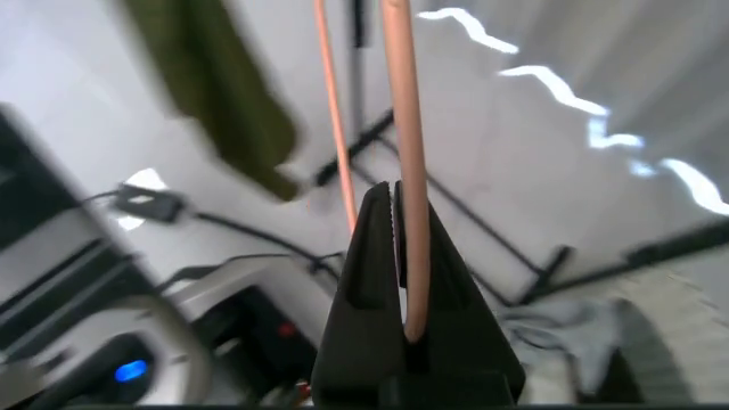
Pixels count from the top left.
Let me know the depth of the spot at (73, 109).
135 cm
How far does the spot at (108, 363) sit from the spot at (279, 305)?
54 cm
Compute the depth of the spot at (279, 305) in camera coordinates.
89 cm
